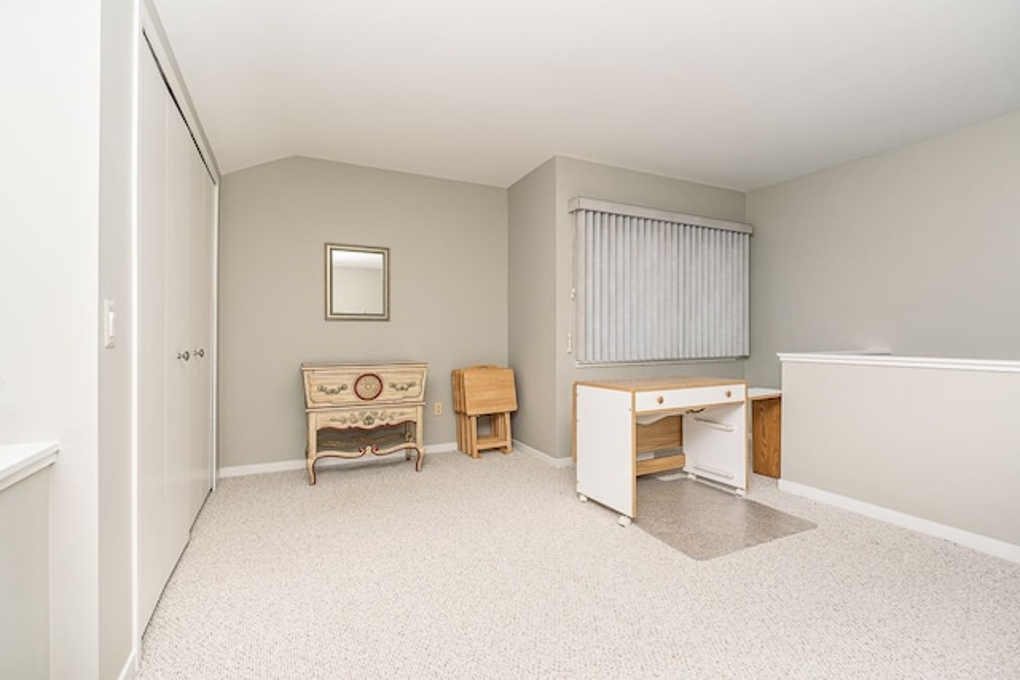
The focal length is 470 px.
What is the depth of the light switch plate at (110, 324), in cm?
125.4
